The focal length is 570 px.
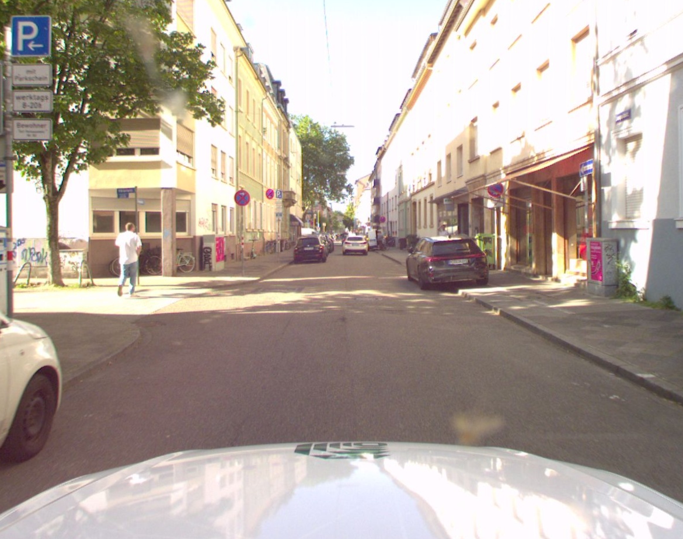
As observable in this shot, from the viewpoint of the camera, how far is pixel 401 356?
694 centimetres

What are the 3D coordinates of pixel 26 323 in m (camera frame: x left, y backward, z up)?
(2.21, -3.97, -0.37)

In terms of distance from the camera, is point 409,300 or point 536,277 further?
point 536,277

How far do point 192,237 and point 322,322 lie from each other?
1436 centimetres

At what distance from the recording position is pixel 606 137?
12429mm

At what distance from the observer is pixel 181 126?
67.8 ft

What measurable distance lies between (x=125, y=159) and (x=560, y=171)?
46.1ft

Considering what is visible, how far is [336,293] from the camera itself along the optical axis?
13.9 metres

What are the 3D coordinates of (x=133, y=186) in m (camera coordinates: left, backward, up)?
(7.25, -19.40, 2.88)

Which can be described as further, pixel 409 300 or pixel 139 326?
pixel 409 300

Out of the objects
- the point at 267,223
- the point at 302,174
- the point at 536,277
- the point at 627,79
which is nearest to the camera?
the point at 627,79

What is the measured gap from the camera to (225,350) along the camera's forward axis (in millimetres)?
7398

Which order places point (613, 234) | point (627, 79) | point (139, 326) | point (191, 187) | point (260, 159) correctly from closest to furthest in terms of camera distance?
point (139, 326), point (627, 79), point (613, 234), point (191, 187), point (260, 159)

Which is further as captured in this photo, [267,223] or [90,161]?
[267,223]

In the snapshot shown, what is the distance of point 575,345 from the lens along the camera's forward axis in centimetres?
756

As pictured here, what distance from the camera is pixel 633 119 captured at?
1122 cm

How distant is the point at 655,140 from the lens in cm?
1045

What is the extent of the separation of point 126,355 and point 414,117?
1625 inches

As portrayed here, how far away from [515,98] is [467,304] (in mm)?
10123

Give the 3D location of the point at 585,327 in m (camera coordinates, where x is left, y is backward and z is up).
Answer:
(-3.61, -8.57, -0.83)

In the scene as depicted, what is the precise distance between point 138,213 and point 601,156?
18.2m

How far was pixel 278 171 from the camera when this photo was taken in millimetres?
50271

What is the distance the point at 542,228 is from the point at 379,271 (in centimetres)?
705
